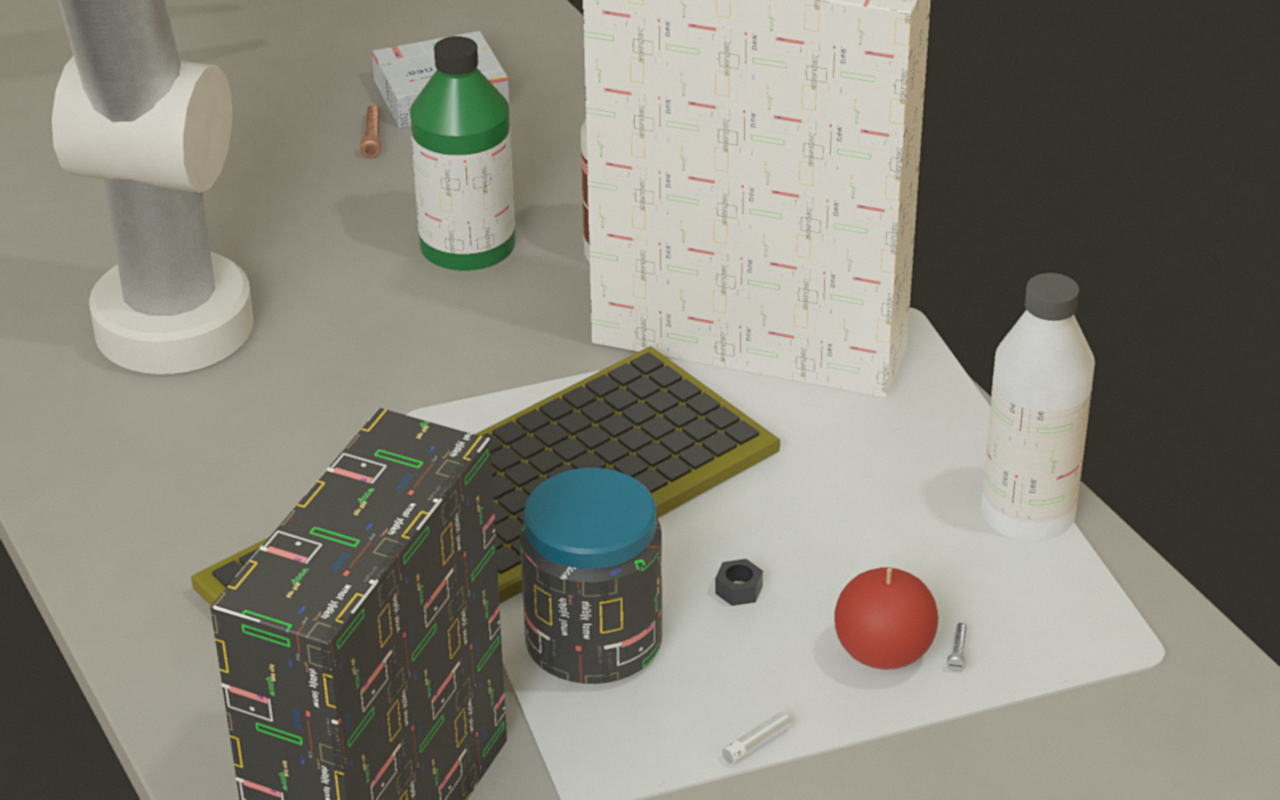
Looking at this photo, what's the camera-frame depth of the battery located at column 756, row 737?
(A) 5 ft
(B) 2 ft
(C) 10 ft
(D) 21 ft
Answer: (A)
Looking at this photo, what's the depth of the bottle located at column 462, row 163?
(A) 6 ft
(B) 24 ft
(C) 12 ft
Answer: (A)
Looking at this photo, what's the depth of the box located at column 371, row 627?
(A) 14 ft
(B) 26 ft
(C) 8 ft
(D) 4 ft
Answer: (D)
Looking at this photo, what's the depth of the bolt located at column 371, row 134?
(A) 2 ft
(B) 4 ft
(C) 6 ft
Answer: (C)
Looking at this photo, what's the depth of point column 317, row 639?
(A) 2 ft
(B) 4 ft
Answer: (B)
